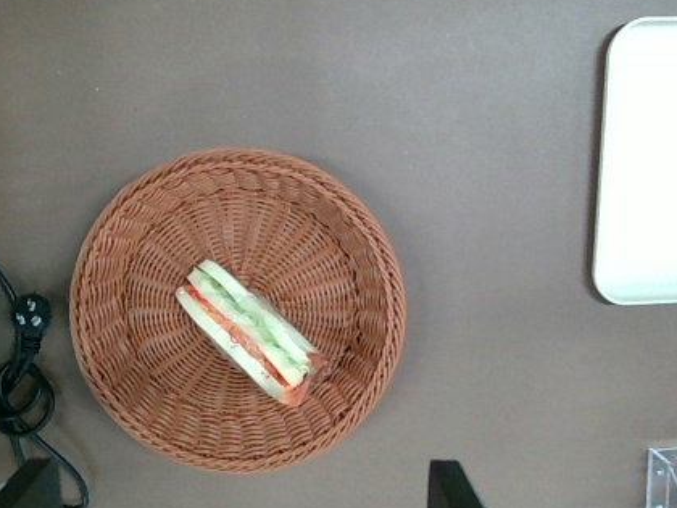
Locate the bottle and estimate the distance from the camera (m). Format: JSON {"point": null, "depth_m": null}
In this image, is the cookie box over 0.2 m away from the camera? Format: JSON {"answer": null}
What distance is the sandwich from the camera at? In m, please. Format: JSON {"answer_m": 0.506}
